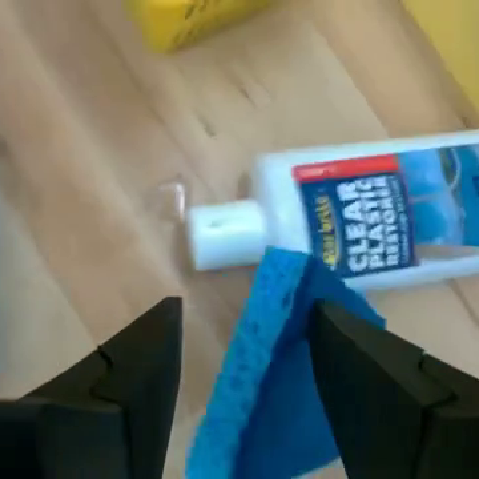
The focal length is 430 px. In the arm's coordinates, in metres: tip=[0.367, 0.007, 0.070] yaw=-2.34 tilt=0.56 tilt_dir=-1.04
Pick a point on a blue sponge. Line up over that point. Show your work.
Blue sponge: at (276, 349)
Going straight down, the gripper lands at: (247, 315)
Error right in the image: about 0.005 m
Error up in the image: about -0.008 m
Image right, in the arm's axes = (cos(yaw), sin(yaw)) = (cos(-2.34), sin(-2.34)) = (-0.696, -0.718)
Image up, in the arm's axes = (-sin(yaw), cos(yaw)) = (0.718, -0.696)
Move = error right * image right + error up * image up = 0.005 * (-0.696, -0.718) + (-0.008) * (0.718, -0.696) = (-0.009, 0.002) m
Goal = tip + move = (0.367, 0.007) + (-0.009, 0.002) = (0.358, 0.009) m
Length of the move = sqrt((-0.009)^2 + 0.002^2) = 0.009 m
Lined up before the move (within 0.02 m)? 0.009 < 0.02, so yes
